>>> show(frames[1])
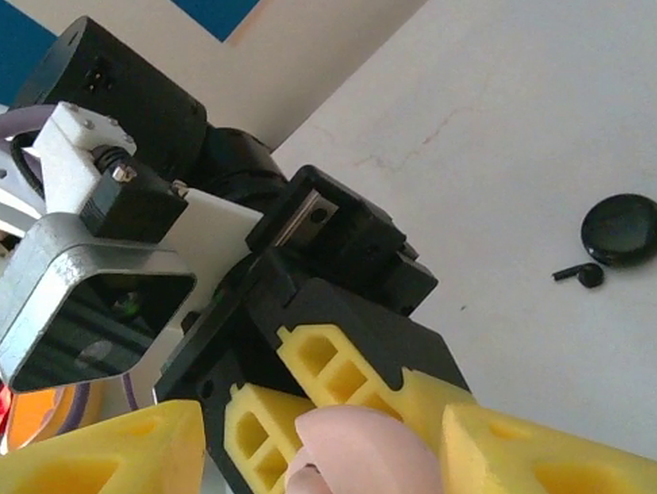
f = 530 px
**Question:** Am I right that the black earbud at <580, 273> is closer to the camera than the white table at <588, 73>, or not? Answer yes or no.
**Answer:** Yes

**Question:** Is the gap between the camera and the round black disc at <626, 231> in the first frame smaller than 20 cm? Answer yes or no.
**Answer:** No

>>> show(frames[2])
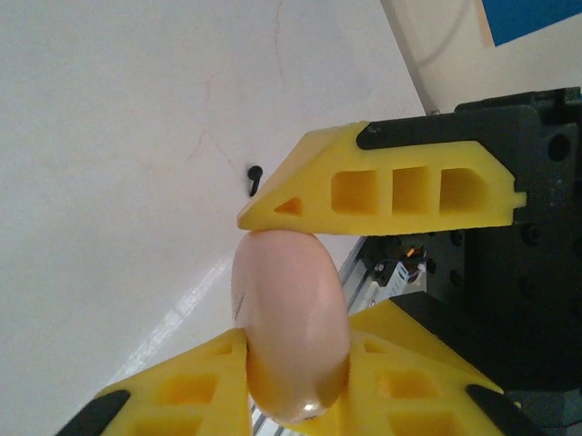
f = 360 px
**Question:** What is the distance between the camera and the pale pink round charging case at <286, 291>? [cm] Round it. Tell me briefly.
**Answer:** Roughly 7 cm.

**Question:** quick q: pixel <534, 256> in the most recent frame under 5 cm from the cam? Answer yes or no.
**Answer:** No

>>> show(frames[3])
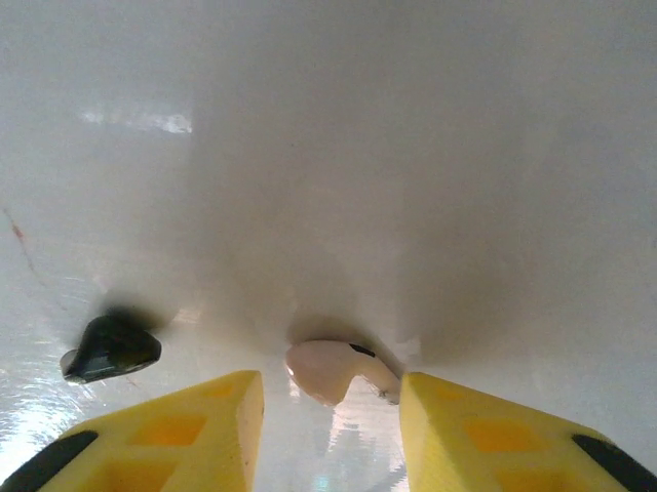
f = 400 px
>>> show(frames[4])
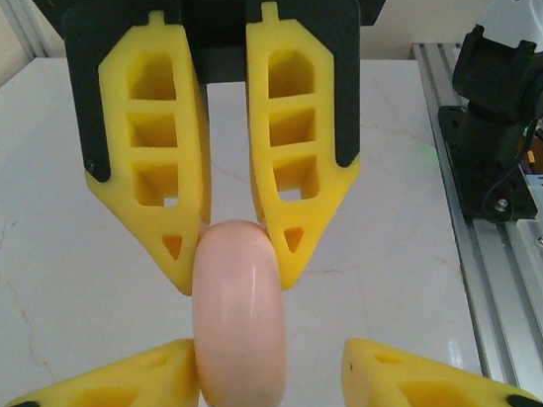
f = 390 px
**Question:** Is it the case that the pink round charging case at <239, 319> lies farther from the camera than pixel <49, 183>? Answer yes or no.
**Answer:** No

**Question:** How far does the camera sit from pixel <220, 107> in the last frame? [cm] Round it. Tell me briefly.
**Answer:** Maybe 58 cm.

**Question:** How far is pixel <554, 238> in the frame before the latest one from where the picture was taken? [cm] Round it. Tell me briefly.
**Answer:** Around 7 cm.

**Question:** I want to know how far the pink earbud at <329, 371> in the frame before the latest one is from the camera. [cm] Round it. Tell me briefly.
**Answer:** 9 cm or so.

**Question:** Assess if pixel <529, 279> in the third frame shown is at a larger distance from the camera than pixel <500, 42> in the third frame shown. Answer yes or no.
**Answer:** Yes

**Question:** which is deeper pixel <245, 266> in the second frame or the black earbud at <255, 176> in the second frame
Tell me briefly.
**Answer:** The black earbud at <255, 176> in the second frame, by depth.

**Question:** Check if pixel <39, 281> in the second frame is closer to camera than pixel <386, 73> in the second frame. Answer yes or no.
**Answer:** Yes

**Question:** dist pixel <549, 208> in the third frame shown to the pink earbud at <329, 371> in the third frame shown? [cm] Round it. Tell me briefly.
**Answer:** Best guess: 5 cm.

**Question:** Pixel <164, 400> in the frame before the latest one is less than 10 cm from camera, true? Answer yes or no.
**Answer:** Yes

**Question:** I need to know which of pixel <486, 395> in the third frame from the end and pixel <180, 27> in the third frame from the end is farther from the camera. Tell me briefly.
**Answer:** Probably pixel <180, 27> in the third frame from the end.

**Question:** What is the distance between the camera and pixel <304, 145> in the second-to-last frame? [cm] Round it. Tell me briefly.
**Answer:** 6 cm.

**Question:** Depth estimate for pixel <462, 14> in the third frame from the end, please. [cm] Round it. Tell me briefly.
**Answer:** The camera is 60 cm from pixel <462, 14> in the third frame from the end.

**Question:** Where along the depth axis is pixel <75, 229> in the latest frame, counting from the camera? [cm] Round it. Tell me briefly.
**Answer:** It's 42 cm away.

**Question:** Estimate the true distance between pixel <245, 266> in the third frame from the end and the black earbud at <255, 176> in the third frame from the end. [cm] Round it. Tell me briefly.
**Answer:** About 28 cm apart.

